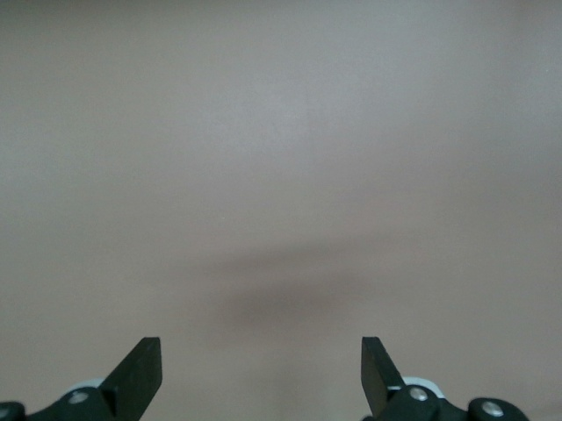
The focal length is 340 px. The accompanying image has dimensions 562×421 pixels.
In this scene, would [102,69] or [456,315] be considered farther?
[456,315]

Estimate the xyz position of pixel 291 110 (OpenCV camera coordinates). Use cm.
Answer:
(1.4, -17.6, 57.9)

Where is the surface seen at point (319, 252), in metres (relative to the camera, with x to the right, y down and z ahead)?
(0.064, 0.068, 0.613)

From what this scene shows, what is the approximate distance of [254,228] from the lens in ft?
1.99

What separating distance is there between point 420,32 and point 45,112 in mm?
651

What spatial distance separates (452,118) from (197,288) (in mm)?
541

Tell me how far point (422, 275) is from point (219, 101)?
0.47 meters

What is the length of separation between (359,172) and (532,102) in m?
0.32

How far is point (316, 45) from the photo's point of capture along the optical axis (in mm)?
564

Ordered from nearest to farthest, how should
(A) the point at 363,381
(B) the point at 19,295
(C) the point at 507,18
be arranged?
(A) the point at 363,381, (C) the point at 507,18, (B) the point at 19,295

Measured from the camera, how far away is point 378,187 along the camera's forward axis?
596mm

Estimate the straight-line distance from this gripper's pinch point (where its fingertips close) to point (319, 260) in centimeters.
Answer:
45.7

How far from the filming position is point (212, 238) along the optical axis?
61.1 cm

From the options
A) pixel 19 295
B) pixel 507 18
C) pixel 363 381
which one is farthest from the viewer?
pixel 19 295

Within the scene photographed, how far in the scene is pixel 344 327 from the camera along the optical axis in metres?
0.63

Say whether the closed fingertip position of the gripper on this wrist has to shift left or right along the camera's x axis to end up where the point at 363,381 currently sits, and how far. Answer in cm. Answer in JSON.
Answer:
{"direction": "right", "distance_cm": 4.6}

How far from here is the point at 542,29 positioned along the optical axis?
1.835 feet

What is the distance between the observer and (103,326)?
634mm

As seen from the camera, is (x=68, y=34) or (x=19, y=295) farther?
(x=19, y=295)

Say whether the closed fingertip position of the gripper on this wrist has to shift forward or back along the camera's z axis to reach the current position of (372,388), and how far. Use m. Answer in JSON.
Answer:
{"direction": "back", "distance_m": 0.029}

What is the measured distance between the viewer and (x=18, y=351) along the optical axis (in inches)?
25.21

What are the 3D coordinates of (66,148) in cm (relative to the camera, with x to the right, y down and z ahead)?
(-38.0, -11.5, 59.0)

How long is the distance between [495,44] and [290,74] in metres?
0.35

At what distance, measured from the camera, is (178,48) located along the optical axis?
22.29 inches

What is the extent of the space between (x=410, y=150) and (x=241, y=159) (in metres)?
0.29

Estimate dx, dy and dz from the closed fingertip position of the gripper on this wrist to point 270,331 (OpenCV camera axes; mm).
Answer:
(-15, 157, 469)
